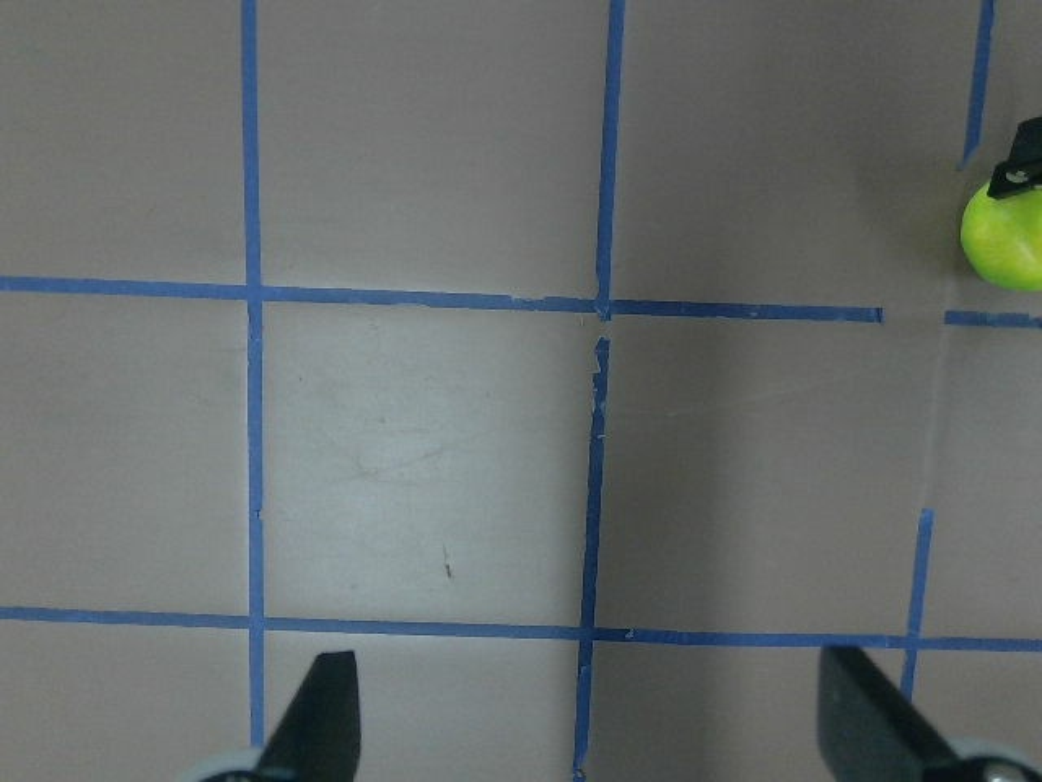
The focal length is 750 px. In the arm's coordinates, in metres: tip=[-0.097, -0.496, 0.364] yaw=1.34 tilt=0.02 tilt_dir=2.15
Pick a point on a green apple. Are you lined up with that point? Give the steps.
Green apple: at (1000, 227)
Where the gripper would land: (539, 424)
Error right in the image ≈ 0.282 m
Error up in the image ≈ 0.125 m
Image right, in the arm's axes = (cos(yaw), sin(yaw)) = (cos(1.34), sin(1.34)) = (0.229, 0.973)
Image up, in the arm's axes = (-sin(yaw), cos(yaw)) = (-0.973, 0.229)
Move = error right * image right + error up * image up = 0.282 * (0.229, 0.973) + 0.125 * (-0.973, 0.229) = (-0.057, 0.303) m
Goal = tip + move = (-0.097, -0.496) + (-0.057, 0.303) = (-0.154, -0.193) m
Length of the move = sqrt((-0.057)^2 + 0.303^2) = 0.308 m
Lined up (within 0.02 m)? 0.308 >= 0.02, so no
